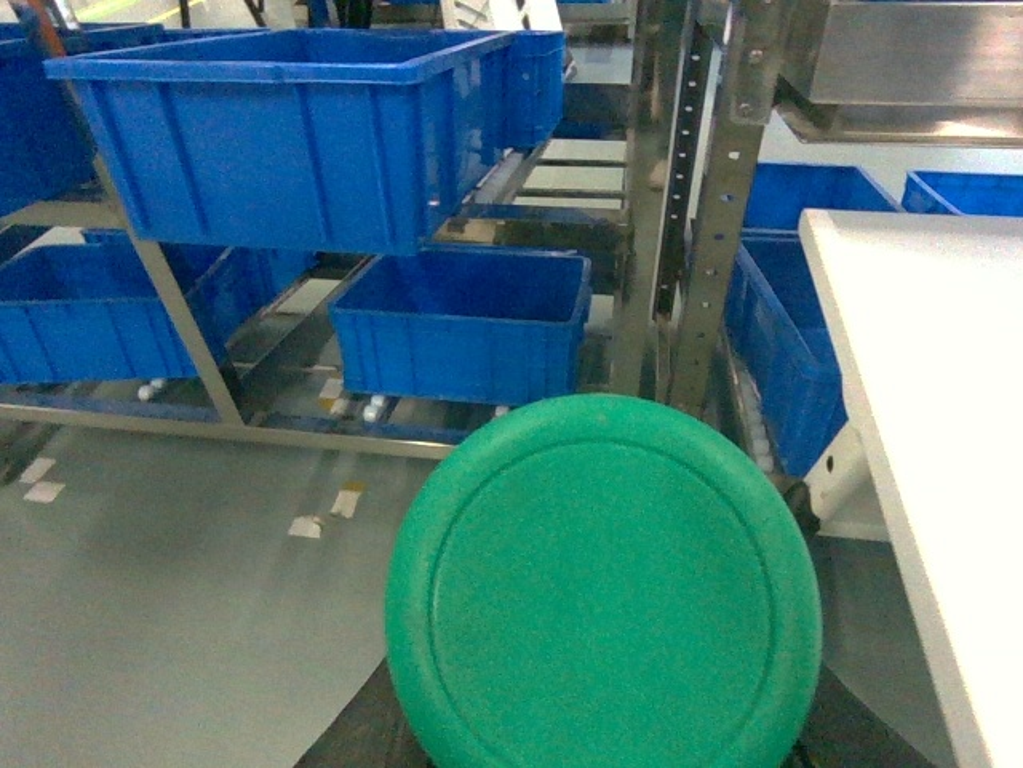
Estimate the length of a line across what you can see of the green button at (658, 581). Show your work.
Physical size ≈ 4.3 cm
Edge pixels: (389, 581), (814, 581)
Apparent size = 814 - 389 = 425 px
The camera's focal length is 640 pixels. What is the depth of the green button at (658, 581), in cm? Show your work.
Depth = focal length * physical size / apparent size = 640 * 4.3 / 425 = 6.5 cm
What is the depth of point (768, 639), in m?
0.06
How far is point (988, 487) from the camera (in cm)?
37.0
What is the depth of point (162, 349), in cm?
117.2
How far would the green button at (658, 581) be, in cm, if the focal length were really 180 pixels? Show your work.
Depth = focal length * physical size / apparent size = 180 * 4.3 / 425 = 1.8 cm
